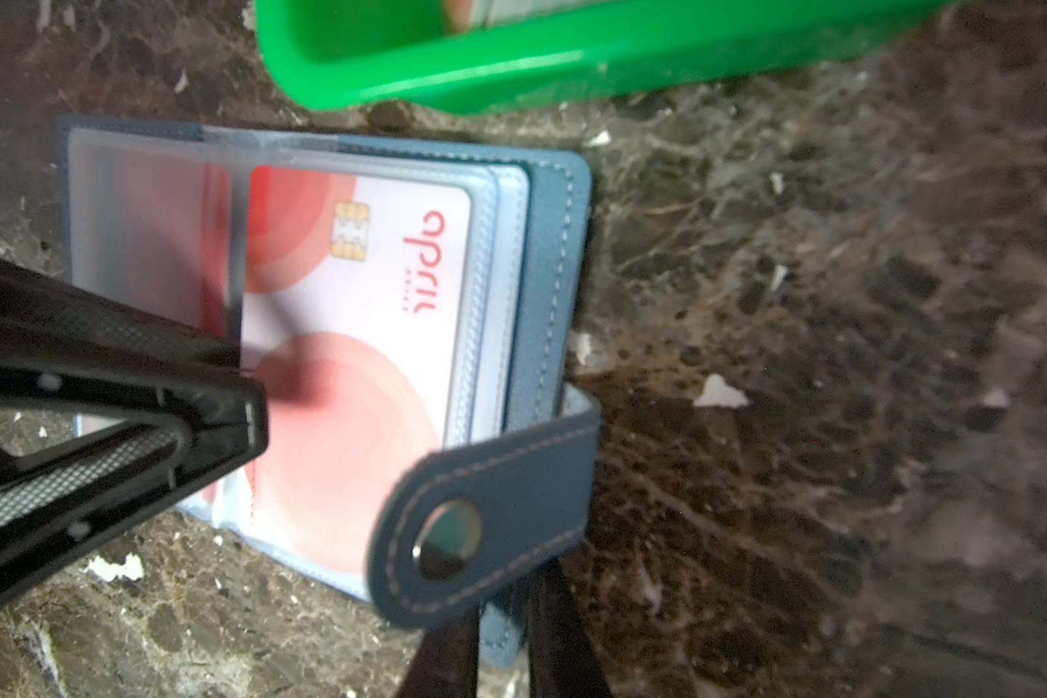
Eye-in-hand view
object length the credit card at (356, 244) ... 9.1 cm
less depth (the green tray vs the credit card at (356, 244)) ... the green tray
